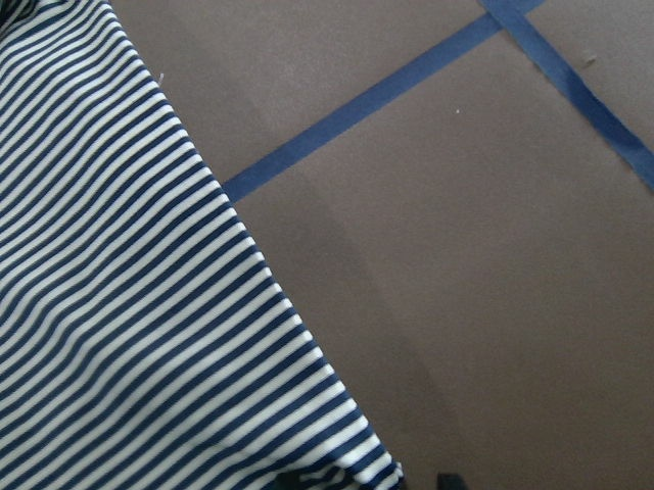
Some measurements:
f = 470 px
Relative to the camera, the spot at (428, 263) sits at a depth of 177 mm.
From where the picture was taken, the spot at (39, 172) is about 188 mm away.
The Euclidean distance from the spot at (564, 138) to the spot at (80, 90) measures 192 mm.
